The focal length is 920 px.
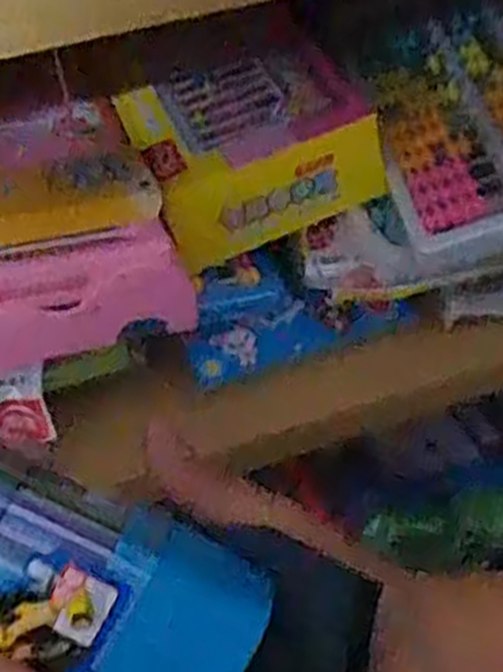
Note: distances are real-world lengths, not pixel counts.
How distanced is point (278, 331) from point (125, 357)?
0.084 metres

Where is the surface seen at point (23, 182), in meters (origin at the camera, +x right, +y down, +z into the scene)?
(-0.109, -0.073, 0.436)

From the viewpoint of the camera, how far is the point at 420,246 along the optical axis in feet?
1.494

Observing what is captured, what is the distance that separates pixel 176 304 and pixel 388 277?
0.363ft

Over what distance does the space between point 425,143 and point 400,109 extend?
3.3 cm

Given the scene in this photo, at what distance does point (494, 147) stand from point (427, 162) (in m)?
0.035

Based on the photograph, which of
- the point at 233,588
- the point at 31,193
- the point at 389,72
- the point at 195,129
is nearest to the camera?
the point at 233,588

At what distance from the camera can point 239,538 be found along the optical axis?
281 mm

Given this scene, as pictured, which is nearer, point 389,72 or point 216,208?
point 216,208

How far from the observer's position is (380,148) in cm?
46.7

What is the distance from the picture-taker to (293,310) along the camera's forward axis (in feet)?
1.634

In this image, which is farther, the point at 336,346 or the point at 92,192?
the point at 336,346

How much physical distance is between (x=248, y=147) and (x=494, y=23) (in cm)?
18.6

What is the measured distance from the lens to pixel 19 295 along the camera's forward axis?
405 millimetres

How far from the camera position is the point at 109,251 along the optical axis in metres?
0.412

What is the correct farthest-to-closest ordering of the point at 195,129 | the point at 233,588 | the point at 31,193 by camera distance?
the point at 195,129
the point at 31,193
the point at 233,588

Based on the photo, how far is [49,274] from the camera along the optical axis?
404 millimetres

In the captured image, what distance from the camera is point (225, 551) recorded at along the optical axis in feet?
0.914

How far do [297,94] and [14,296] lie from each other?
18.6cm

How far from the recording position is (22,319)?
16.22 inches

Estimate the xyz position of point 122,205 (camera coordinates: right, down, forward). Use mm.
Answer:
(-60, -61, 425)

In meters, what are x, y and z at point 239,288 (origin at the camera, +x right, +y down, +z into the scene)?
(-0.007, -0.026, 0.491)

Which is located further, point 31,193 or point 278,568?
point 31,193
